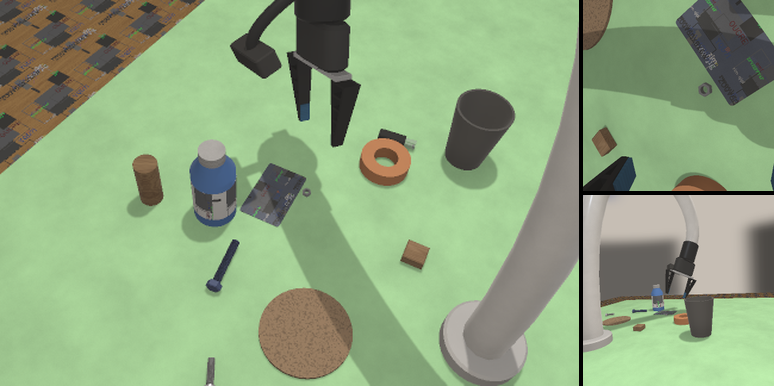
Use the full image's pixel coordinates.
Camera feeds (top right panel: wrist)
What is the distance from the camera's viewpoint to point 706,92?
0.179 meters

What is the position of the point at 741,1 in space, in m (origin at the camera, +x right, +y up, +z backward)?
(0.043, 0.070, -0.149)

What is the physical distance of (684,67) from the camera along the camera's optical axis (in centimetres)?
18.6

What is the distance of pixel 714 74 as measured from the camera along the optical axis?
0.172 meters

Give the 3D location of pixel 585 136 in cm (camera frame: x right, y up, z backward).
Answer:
(-13.5, -5.4, -29.7)

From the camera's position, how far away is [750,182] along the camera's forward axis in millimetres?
172

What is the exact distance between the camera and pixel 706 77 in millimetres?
177

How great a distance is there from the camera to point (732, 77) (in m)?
0.164

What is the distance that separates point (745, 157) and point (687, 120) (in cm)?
6.0

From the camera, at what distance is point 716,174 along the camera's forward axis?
0.189m

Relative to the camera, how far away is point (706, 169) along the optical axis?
0.638 feet
